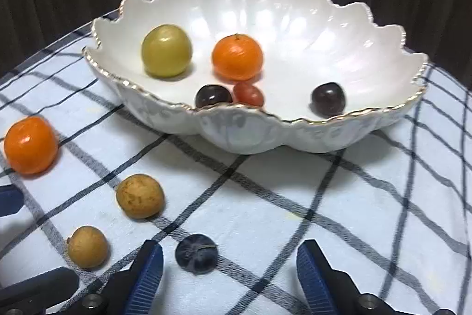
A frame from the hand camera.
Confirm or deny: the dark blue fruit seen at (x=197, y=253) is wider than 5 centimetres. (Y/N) N
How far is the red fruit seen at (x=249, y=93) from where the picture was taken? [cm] That's 20.8 centimetres.
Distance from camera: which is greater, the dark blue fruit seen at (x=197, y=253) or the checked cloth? The checked cloth is deeper.
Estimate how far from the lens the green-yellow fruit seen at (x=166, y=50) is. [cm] That's 22.3 centimetres.
